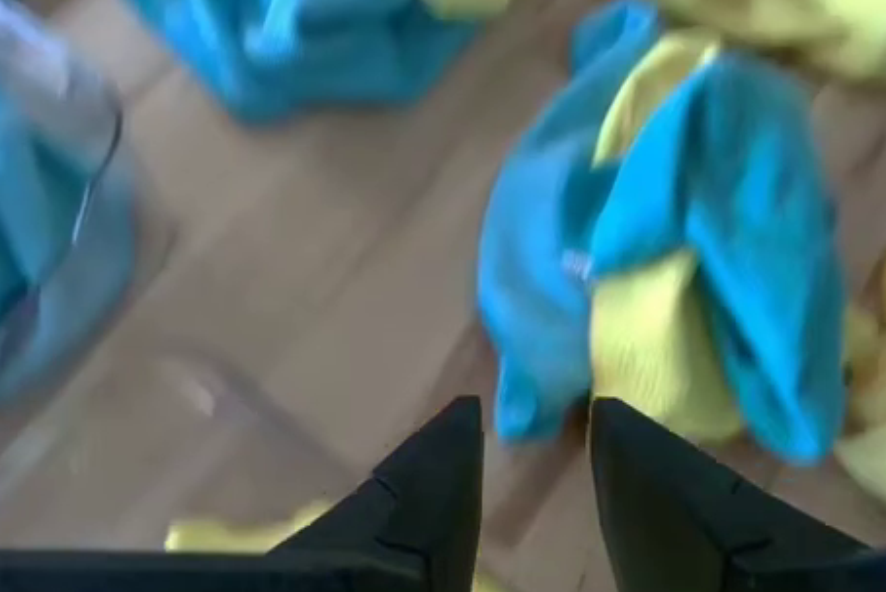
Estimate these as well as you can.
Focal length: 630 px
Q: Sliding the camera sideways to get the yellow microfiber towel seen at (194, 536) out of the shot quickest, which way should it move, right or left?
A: Right
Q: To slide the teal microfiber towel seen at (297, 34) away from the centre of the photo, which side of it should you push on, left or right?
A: Right
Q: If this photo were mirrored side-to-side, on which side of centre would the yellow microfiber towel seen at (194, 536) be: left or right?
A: Right
